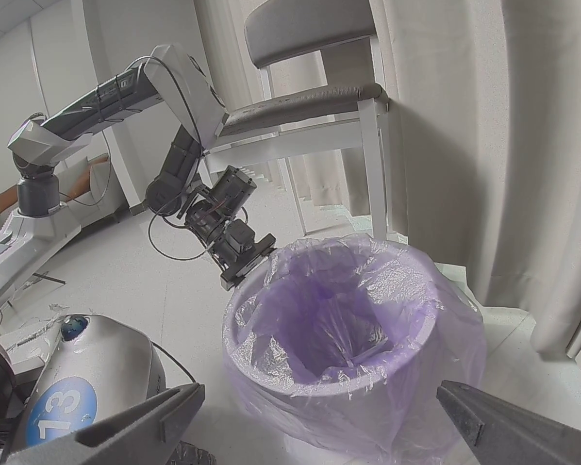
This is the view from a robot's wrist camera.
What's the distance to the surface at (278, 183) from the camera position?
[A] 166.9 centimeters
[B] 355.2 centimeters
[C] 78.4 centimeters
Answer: A
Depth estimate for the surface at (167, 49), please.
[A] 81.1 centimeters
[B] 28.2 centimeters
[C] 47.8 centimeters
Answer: B
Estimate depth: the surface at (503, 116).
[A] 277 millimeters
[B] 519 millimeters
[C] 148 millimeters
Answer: A
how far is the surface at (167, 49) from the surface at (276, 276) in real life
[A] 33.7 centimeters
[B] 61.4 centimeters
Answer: A
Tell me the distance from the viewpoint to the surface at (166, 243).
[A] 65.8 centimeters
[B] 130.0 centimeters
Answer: B
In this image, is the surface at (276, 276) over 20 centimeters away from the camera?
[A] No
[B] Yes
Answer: B
